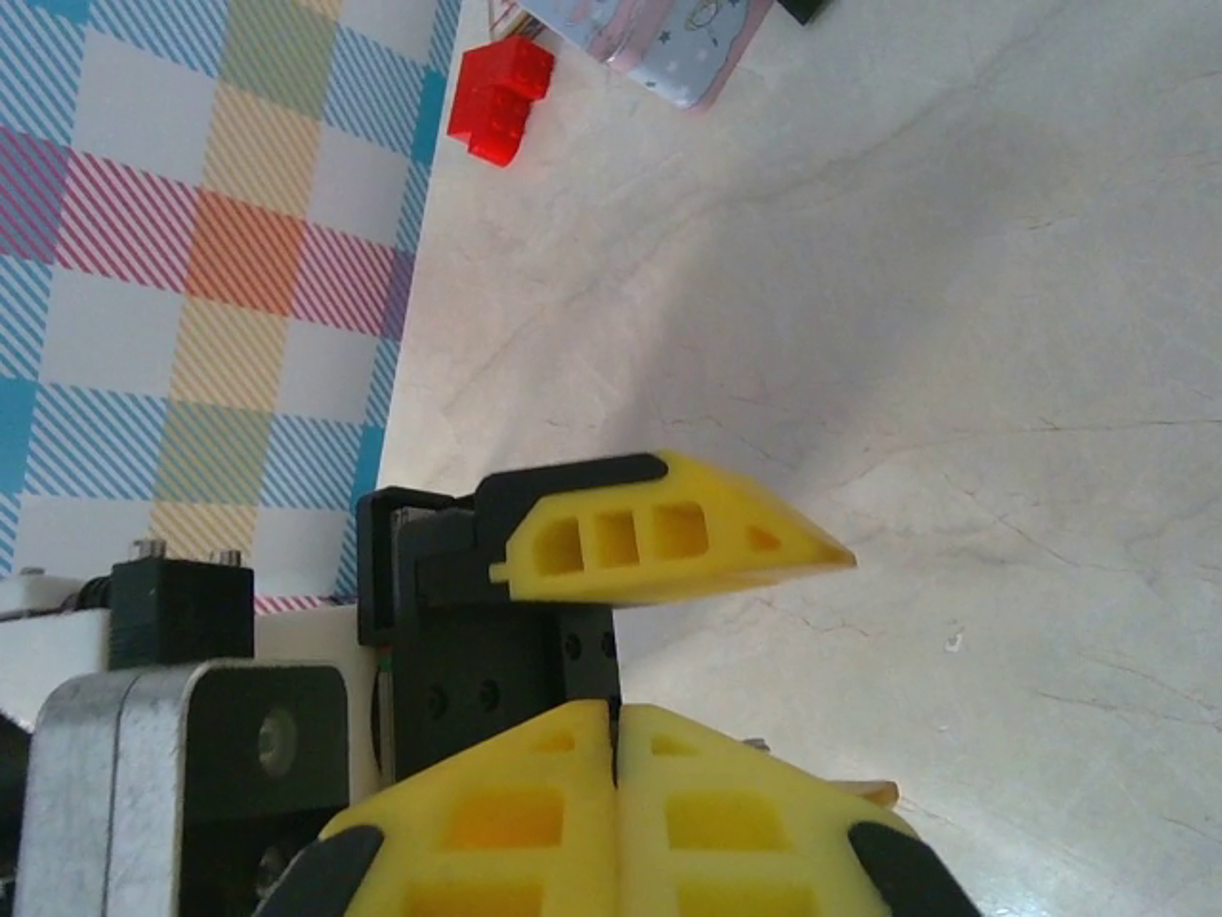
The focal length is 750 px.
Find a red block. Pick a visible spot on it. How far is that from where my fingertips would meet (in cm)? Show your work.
Where the fingertips would meet: at (614, 744), depth: about 9.3 cm
Red block: at (506, 75), depth: about 52.4 cm
Ahead = object depth - fingertip depth = 52.4 - 9.3 = 43.1 cm
Right of the fingertips: about -6.8 cm
Down from the fingertips: about -30.6 cm
Straight-line distance = sqrt(ahead^2 + right^2 + down^2) = sqrt(43.1^2 + (-6.8)^2 + (-30.6)^2) = 53.3 cm
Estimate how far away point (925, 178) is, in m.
0.328
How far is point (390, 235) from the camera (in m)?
0.720
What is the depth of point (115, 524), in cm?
60.9
